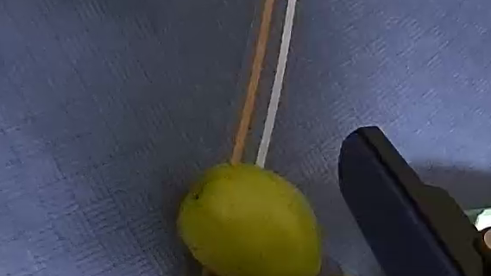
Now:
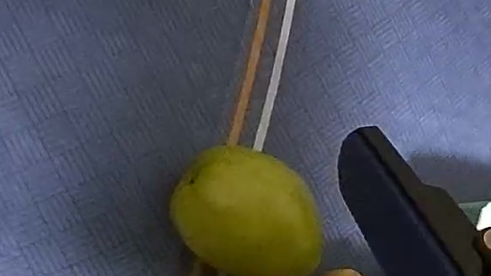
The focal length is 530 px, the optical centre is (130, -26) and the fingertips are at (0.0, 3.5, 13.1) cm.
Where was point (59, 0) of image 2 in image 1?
[69, 30]
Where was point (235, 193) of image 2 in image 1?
[237, 206]
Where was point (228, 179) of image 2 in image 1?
[231, 193]
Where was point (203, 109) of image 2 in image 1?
[207, 128]
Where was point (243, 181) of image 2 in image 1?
[245, 195]
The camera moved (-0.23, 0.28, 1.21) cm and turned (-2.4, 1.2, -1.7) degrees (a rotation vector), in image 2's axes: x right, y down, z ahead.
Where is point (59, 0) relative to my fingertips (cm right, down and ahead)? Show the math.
Same point in image 1: (69, 30)
Lens distortion: small
Corrected for the turn = (69, 30) rotated by (2.4, -1.2, 1.7) degrees = (57, 6)
Parallax in y = 6 − 0 = 6 px, too small to triangulate
Depth by eye ≈ 16.7 cm
Right of the camera = (x − centre x) × depth ÷ focal length = (59 − 130) × 16.7 ÷ 530 = -2.2 cm
Down from the camera = (y − centre y) × depth ÷ focal length = (0 − (-26)) × 16.7 ÷ 530 = 0.8 cm
From the fingertips = (right, down, depth) − fingertips = (-2.2, 0.8, 16.7) − (0.0, 3.5, 13.1) = (-2.2, -2.7, 3.6) cm
If I closed now, would that point be between the fingertips? no
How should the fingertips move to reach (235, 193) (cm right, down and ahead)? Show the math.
Same point in image 1: (237, 206)
Lens distortion: too large to triangulate
Depth by eye ≈ 13.1 cm
Right of the camera ≈ 2.8 cm
Down from the camera ≈ 5.8 cm
From the fingertips = (right, down, depth) − fingertips = (2.8, 5.8, 13.1) − (0.0, 3.5, 13.1) = (2.8, 2.3, 0.0) cm
If I closed now, would that point be between the fingertips? no
